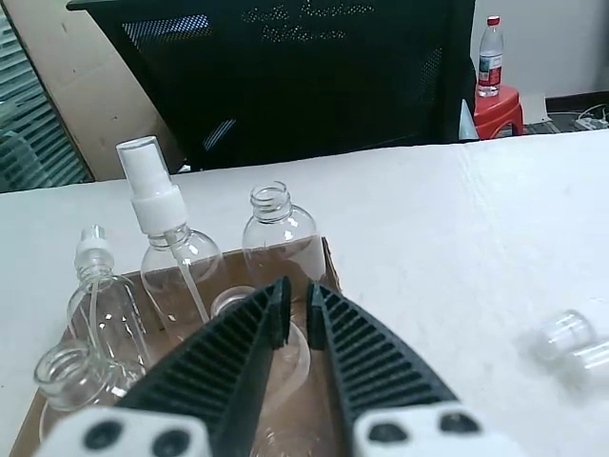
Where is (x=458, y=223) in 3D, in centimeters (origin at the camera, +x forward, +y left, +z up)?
(37.3, -12.6, 0.5)

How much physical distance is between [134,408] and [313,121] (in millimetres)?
618

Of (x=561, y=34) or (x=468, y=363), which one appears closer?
(x=468, y=363)

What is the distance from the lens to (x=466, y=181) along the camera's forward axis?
423 millimetres

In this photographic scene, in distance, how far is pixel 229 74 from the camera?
60.8 cm

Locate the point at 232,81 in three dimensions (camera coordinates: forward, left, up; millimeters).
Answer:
(616, 115, 212)

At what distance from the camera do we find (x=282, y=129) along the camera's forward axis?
0.675 meters

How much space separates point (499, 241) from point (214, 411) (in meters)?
0.313

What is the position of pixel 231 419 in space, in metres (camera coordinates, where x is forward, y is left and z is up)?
(0.087, 0.016, -0.039)

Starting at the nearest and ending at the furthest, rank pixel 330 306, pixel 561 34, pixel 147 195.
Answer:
pixel 330 306
pixel 147 195
pixel 561 34

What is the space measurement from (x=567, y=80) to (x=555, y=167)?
2.066 meters

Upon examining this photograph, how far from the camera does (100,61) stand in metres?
1.479

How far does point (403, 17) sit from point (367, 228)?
309mm

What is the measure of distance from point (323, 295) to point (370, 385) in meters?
0.045

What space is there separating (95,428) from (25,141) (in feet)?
4.437

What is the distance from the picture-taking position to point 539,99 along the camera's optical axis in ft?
7.070

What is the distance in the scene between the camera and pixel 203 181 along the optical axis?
1.662 feet

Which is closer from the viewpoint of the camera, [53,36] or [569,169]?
[569,169]

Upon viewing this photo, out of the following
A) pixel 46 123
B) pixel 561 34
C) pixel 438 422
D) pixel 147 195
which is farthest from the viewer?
pixel 561 34

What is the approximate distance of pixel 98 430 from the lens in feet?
0.244

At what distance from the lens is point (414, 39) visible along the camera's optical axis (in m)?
0.562

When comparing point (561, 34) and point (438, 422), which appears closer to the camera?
point (438, 422)

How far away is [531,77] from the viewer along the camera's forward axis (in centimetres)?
209.6
